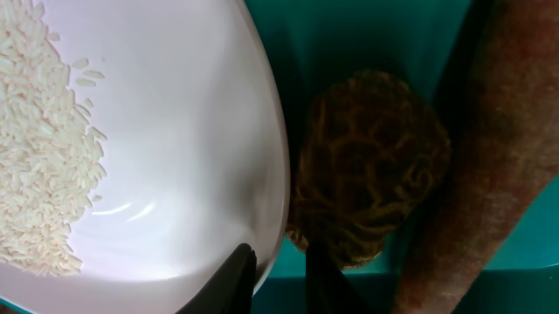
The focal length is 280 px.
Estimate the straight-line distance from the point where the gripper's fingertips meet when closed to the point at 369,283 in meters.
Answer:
0.042

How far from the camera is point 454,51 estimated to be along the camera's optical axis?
0.072 metres

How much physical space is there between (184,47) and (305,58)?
3.8 centimetres

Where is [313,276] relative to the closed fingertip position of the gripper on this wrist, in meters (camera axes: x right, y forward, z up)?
(0.010, -0.017, 0.001)

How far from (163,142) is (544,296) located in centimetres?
14.2

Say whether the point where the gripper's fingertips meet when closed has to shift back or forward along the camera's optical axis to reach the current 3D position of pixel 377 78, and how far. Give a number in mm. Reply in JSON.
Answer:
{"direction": "back", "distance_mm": 27}

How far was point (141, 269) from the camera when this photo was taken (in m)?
0.140

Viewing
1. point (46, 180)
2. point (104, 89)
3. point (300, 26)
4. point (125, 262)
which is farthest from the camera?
point (125, 262)

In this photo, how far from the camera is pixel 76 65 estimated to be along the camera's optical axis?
0.096 meters

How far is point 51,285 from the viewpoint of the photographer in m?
0.147

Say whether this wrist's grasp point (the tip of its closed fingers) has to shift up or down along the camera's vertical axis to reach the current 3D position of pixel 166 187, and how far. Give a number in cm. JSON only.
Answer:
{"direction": "up", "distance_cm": 2.2}

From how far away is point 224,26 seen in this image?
80 mm

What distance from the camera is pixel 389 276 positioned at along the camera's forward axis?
10.9 centimetres

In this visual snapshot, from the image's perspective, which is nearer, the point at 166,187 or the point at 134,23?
the point at 134,23

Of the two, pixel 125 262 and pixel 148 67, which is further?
pixel 125 262

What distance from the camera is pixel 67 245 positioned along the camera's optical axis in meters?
0.139

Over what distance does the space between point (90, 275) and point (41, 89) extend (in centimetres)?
9.9

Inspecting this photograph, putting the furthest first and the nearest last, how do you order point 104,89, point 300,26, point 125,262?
point 125,262, point 104,89, point 300,26

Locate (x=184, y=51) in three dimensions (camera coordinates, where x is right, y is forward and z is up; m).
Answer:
(-0.030, 0.088, 0.033)

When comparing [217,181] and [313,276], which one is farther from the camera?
[217,181]

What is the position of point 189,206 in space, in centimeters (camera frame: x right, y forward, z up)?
(-3.8, 11.9, -2.0)

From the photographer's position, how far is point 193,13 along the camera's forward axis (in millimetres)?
78

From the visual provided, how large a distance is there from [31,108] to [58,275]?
94 mm

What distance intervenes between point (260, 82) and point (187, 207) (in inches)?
2.54

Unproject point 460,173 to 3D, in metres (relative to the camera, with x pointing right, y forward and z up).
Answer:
(0.046, 0.072, -0.004)

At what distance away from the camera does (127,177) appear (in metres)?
0.118

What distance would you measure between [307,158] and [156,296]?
4.49 inches
